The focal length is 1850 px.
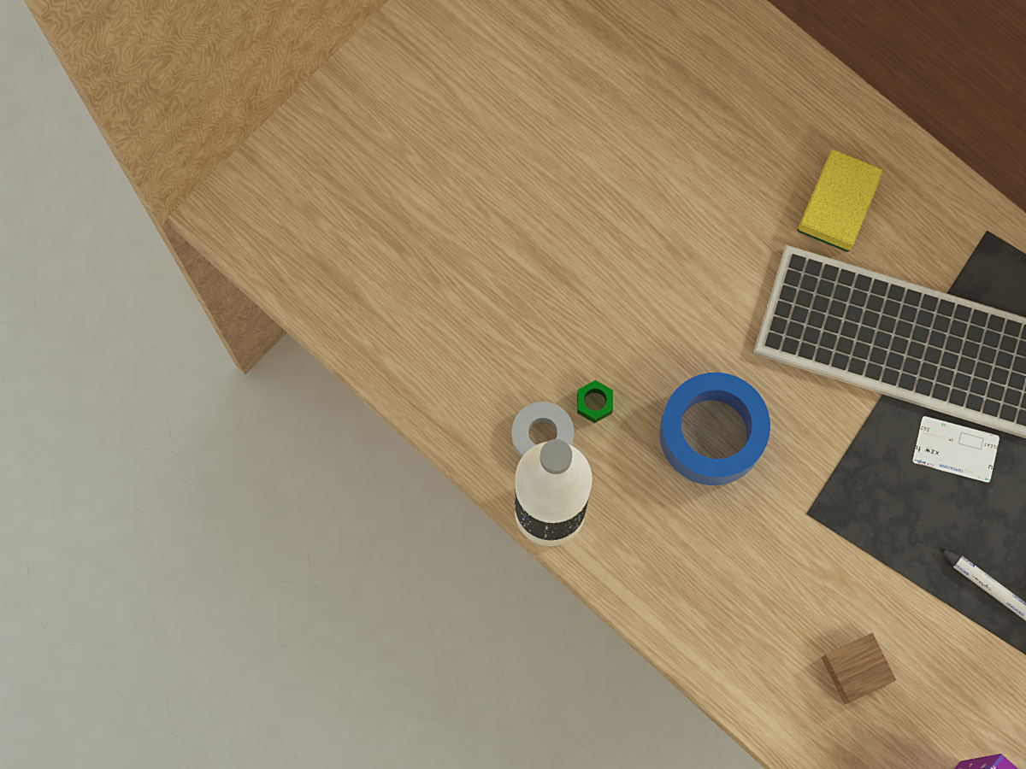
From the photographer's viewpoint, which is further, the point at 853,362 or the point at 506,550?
the point at 506,550

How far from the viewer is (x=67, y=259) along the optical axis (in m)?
2.79

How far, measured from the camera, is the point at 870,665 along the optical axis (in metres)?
1.93

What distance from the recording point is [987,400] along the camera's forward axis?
2.01 metres

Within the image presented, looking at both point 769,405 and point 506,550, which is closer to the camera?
point 769,405

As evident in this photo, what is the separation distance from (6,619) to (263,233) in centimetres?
89.4

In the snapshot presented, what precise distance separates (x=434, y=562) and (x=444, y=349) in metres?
0.70

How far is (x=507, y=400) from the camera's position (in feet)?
6.67

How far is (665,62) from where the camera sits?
2130 millimetres

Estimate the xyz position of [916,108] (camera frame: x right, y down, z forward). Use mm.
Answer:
(582, -398, 2665)

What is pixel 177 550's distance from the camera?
268.5 cm

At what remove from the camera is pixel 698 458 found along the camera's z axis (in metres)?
1.97

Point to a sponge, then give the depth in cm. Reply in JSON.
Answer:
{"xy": [840, 200], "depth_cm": 205.8}

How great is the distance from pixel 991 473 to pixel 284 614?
109.8 cm

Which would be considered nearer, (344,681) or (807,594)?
(807,594)

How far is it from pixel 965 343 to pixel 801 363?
18.2 cm

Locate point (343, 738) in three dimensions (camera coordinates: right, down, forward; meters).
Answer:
(-0.241, 0.503, 2.620)

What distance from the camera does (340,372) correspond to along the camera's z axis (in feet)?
6.70
